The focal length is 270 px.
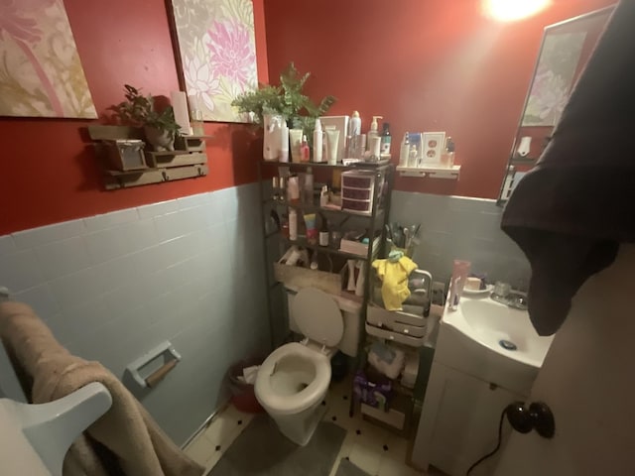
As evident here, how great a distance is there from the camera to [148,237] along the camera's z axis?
1070 mm

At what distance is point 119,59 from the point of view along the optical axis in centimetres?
89

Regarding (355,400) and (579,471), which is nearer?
(579,471)

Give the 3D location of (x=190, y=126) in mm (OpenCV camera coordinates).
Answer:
(-517, -452, 1078)

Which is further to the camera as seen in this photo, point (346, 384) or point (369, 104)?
point (346, 384)

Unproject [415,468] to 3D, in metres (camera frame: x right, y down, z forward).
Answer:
(0.49, 1.17, 1.34)

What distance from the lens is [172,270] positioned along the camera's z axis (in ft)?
3.89

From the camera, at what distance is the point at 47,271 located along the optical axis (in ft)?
2.70

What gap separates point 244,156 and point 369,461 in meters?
1.74

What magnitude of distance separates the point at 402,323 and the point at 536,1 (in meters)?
1.35

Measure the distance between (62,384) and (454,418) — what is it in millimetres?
1340

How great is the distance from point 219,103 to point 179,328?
107cm

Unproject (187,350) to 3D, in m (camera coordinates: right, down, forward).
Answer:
(-0.65, 0.56, 1.33)

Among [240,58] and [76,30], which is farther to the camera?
[240,58]

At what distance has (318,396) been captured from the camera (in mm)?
1282

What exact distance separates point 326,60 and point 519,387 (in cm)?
162

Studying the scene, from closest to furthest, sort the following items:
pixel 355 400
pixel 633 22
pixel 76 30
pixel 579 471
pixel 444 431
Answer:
1. pixel 633 22
2. pixel 579 471
3. pixel 76 30
4. pixel 444 431
5. pixel 355 400

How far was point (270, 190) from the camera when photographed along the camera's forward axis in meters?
1.62

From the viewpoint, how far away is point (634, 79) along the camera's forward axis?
32 centimetres

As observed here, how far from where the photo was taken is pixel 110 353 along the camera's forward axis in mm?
1026

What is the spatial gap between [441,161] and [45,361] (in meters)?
1.39

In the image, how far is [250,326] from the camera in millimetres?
1721

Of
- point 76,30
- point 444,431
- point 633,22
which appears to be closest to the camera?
point 633,22
